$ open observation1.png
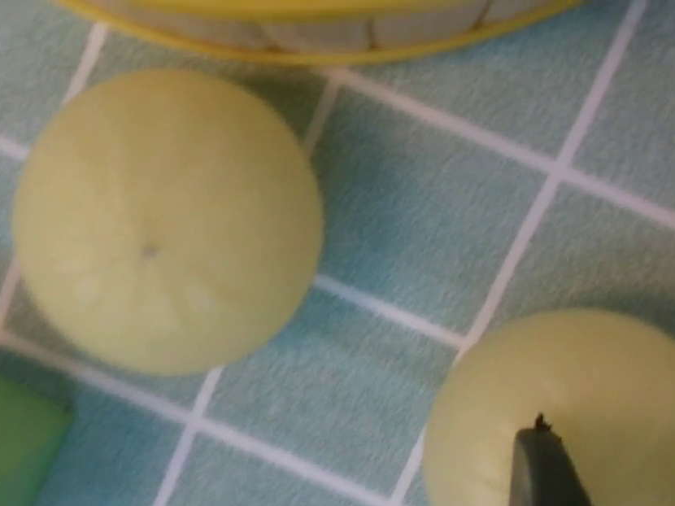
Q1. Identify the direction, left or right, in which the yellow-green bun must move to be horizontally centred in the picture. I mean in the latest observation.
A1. right

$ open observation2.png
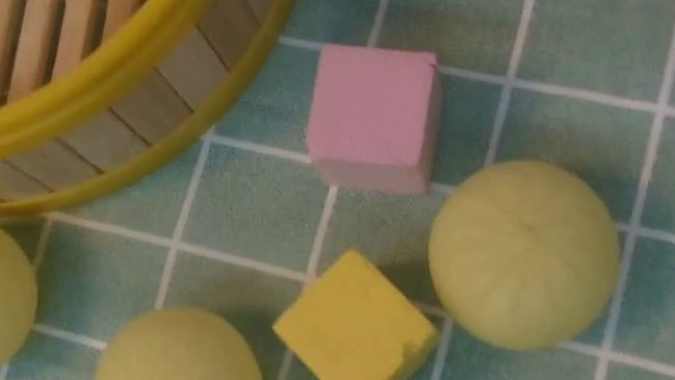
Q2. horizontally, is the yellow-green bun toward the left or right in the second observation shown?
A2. right

